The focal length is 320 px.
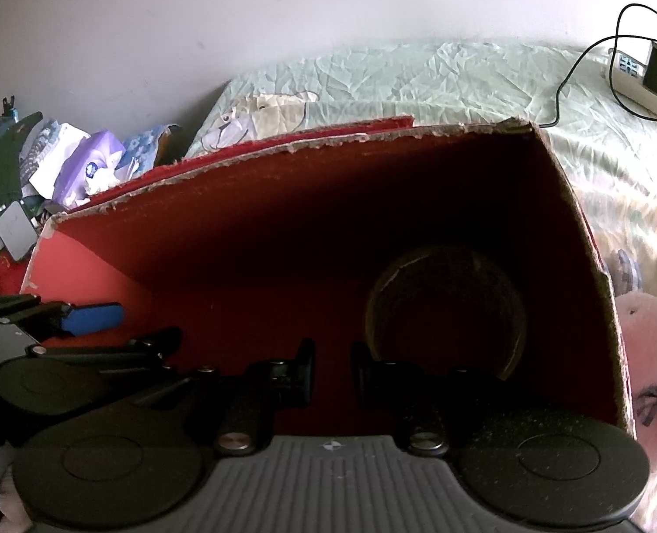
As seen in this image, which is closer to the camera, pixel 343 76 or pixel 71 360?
pixel 71 360

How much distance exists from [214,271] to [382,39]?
0.42 metres

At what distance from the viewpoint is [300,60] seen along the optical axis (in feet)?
1.45

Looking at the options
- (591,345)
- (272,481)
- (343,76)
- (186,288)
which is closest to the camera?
(272,481)

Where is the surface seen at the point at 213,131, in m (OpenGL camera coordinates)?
(-0.153, 0.180, -0.390)

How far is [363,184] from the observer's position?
145mm

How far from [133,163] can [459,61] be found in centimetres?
50.0

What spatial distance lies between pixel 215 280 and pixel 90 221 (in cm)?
10.6

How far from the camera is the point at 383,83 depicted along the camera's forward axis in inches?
14.05

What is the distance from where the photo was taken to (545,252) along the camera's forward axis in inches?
4.29

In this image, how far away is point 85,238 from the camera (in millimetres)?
191

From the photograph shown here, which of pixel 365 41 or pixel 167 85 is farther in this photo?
pixel 167 85

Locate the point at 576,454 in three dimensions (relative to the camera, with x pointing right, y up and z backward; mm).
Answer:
(48, -37, -42)

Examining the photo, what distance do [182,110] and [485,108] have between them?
0.53 metres

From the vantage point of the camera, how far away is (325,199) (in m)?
0.15

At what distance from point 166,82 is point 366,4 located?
0.38 metres

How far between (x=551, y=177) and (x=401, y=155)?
0.06 metres

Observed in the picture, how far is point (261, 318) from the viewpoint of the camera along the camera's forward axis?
239 mm

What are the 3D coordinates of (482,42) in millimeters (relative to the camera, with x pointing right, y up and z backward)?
(232, 341, -369)

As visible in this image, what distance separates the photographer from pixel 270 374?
9.1 cm

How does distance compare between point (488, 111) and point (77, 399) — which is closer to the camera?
point (77, 399)

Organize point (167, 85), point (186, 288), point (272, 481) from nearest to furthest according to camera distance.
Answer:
point (272, 481) → point (186, 288) → point (167, 85)

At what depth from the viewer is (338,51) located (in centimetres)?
42.8
